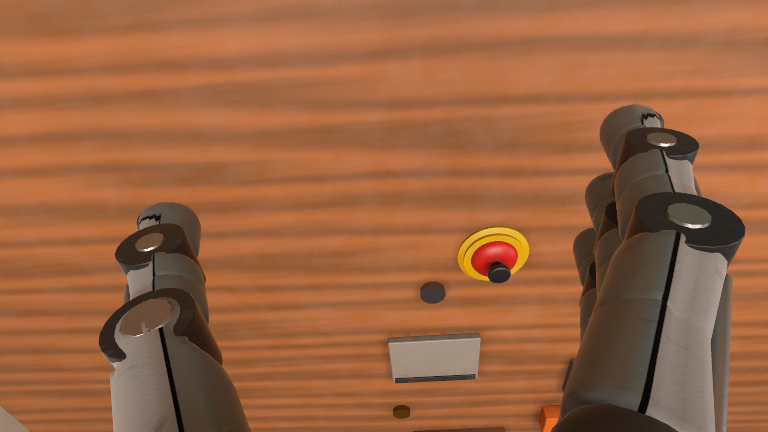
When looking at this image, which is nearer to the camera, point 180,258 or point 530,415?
point 180,258

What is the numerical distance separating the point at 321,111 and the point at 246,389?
0.61m

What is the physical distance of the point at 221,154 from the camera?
20.54 inches

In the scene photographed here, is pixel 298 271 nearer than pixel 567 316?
Yes

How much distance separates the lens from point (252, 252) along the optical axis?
617 millimetres

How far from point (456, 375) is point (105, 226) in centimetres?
62.5

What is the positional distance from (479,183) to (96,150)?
483mm

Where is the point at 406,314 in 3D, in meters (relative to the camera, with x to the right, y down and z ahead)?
(0.038, 0.164, 0.699)

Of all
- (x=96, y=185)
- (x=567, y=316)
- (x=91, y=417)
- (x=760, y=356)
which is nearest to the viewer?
(x=96, y=185)

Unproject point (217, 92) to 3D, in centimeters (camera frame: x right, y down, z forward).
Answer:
(-18.9, -14.0, 47.5)

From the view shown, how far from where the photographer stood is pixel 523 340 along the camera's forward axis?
2.430ft

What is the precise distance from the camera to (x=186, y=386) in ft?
0.23

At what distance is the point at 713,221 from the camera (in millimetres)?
64

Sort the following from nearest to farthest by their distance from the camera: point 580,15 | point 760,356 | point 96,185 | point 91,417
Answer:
point 580,15 < point 96,185 < point 760,356 < point 91,417

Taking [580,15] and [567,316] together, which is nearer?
[580,15]

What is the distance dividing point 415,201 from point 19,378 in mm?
848

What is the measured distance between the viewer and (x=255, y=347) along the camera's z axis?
2.461 feet

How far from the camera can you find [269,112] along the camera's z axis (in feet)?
1.61

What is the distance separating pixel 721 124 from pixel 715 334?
584 millimetres

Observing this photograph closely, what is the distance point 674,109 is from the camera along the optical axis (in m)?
0.49

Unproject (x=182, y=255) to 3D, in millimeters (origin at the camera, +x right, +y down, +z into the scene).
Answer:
(-49, 10, 102)

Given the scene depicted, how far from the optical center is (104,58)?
1.485 feet

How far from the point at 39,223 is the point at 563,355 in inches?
34.06
